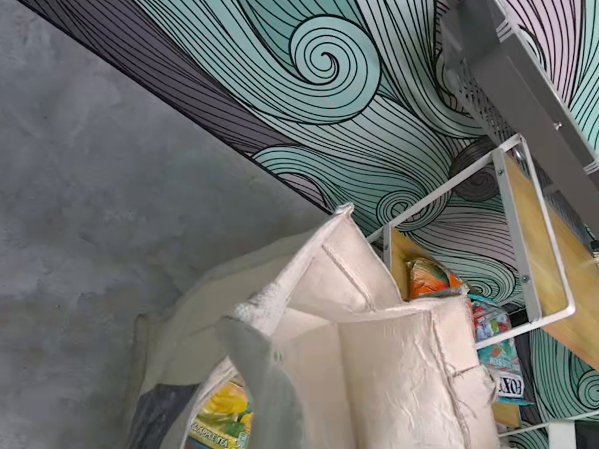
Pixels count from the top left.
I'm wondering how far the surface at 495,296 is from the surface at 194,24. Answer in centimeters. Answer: 82.0cm
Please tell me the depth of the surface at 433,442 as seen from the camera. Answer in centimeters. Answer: 33.2cm
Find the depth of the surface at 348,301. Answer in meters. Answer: 0.330m
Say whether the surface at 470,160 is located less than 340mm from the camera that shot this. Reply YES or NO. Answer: NO
